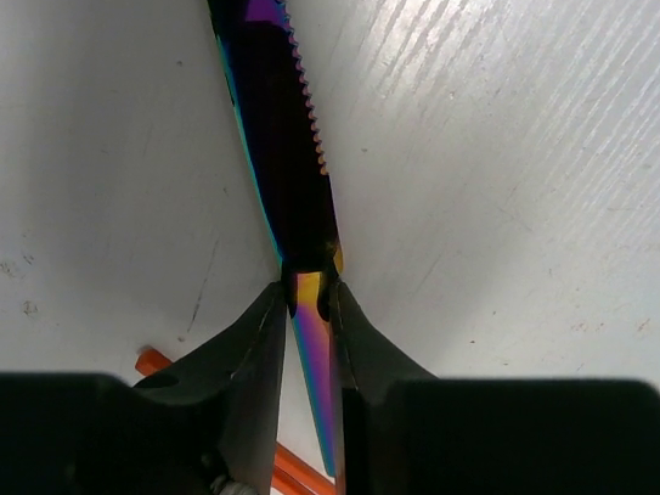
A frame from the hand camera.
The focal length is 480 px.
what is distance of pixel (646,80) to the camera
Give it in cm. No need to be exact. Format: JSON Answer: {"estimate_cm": 11}
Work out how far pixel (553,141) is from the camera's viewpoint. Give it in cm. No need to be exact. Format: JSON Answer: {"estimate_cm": 12}
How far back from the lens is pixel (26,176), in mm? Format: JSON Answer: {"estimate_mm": 125}
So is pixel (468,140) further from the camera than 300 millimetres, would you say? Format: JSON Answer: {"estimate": false}
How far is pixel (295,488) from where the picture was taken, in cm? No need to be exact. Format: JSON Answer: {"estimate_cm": 20}
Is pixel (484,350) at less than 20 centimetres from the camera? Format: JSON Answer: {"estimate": true}
